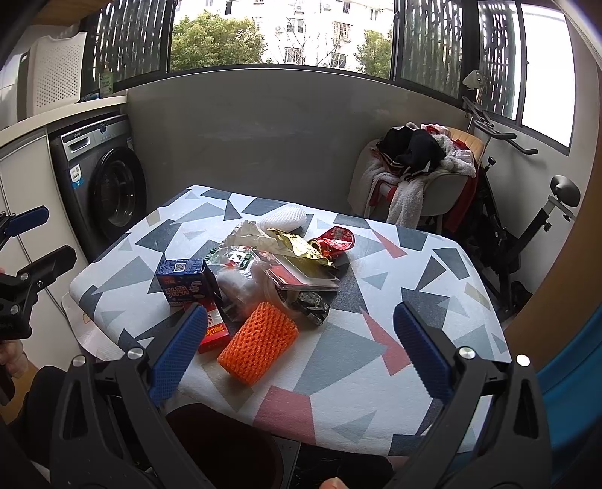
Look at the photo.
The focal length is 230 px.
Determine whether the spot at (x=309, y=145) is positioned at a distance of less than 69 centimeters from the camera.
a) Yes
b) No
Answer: b)
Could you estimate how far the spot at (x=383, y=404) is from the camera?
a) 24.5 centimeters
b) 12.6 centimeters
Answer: a)
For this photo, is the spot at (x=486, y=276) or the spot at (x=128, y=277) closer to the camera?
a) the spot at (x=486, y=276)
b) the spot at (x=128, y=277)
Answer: b)
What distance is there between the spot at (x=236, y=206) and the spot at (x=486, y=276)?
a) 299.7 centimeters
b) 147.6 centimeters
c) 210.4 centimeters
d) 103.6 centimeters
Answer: b)
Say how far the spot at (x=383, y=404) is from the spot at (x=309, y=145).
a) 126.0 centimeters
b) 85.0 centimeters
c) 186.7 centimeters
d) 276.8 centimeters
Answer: a)
